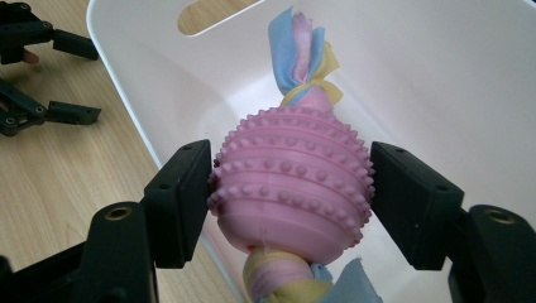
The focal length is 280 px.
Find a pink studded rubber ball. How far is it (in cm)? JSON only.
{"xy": [291, 179], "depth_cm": 7.8}
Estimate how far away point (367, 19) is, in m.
0.218
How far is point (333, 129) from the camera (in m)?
0.085
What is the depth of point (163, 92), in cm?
20.9
